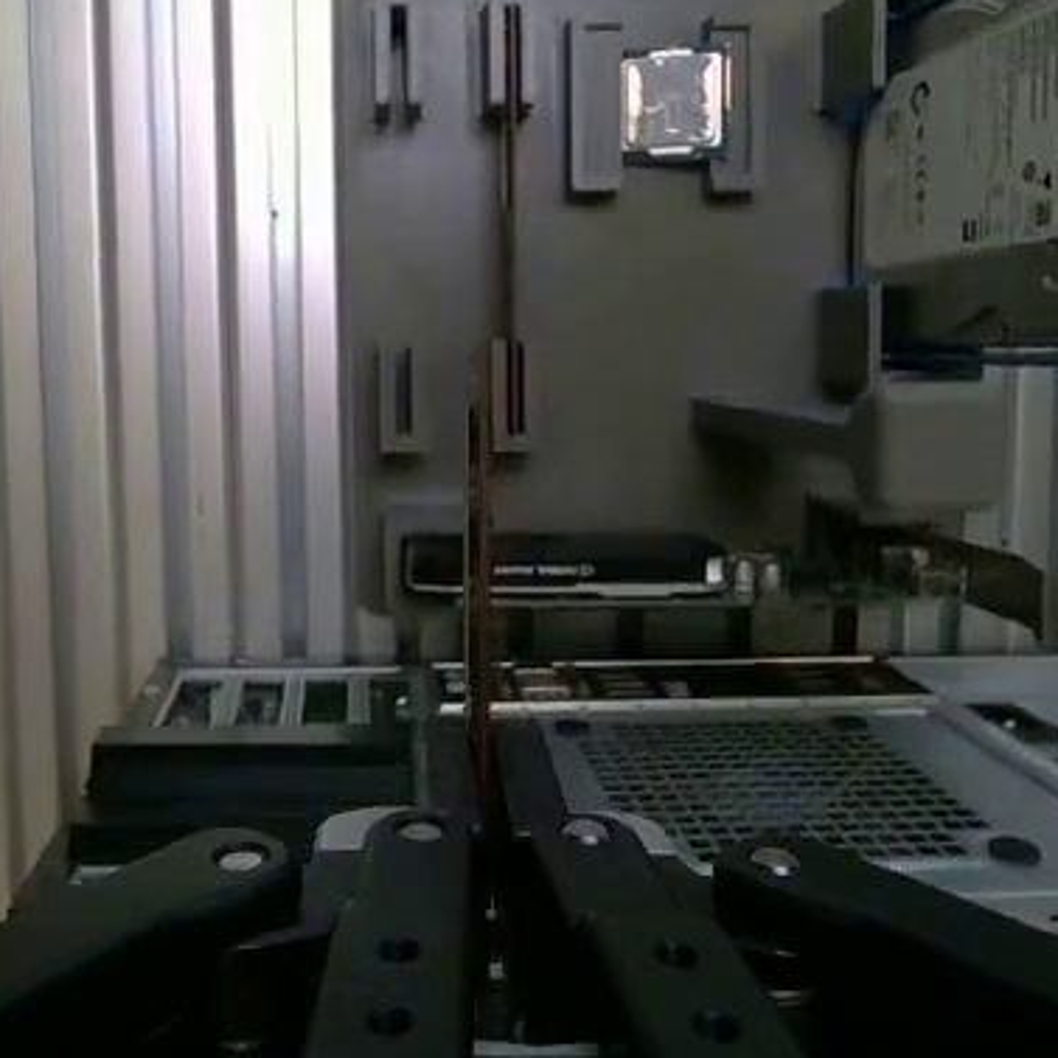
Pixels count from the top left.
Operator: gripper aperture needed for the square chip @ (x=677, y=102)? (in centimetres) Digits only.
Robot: 3.3
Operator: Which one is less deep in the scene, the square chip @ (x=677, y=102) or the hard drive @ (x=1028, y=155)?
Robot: hard drive
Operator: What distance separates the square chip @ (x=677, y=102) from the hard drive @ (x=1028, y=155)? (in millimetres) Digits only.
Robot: 114
